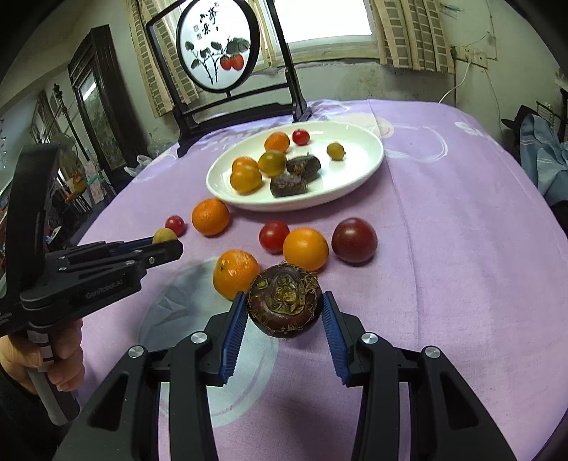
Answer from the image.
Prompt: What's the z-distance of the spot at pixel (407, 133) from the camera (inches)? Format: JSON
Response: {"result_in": 12.3}

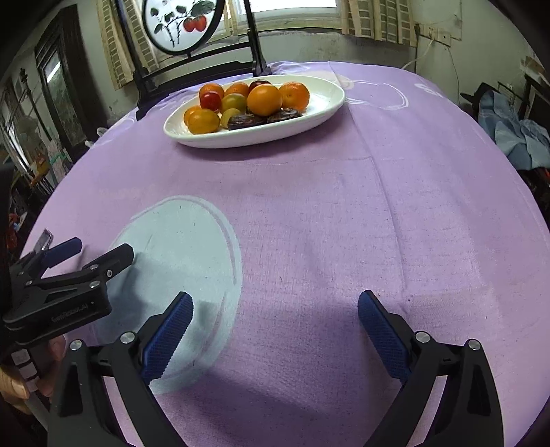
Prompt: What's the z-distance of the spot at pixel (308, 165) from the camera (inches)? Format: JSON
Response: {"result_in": 7.4}

